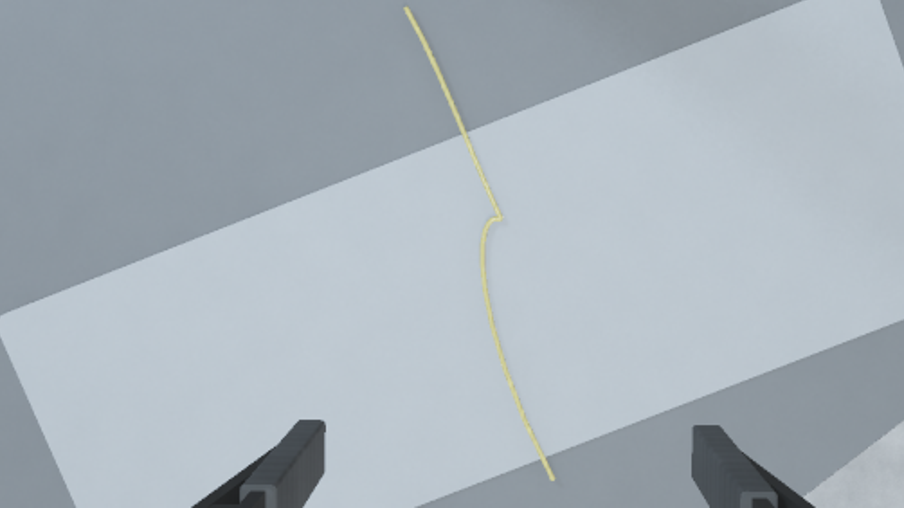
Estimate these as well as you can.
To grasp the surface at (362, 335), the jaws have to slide left.
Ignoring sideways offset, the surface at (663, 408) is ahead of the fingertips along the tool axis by twenty-seven centimetres.
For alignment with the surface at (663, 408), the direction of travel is right.
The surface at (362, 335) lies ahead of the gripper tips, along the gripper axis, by twenty-seven centimetres.
